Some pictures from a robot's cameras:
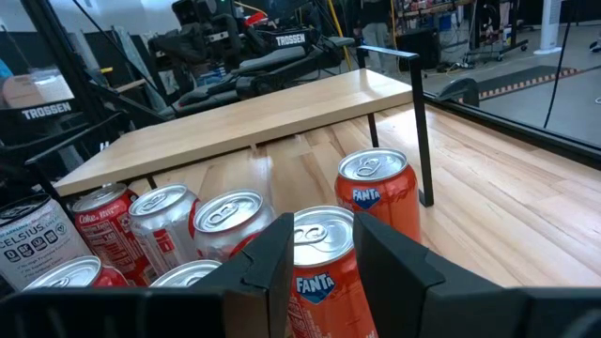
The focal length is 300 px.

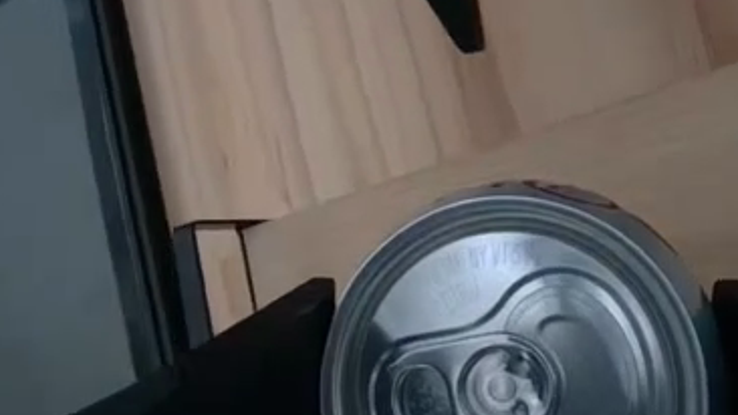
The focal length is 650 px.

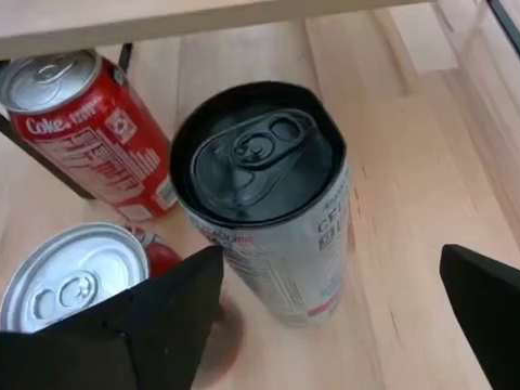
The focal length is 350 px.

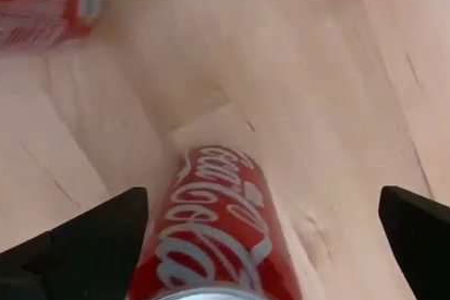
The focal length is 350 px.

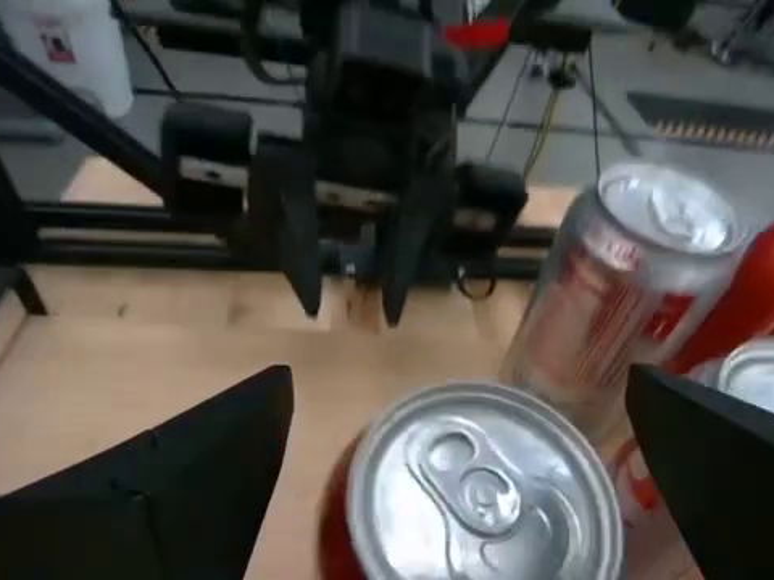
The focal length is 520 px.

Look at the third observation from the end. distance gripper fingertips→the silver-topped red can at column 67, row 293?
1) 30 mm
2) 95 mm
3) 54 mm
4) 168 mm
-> 2)
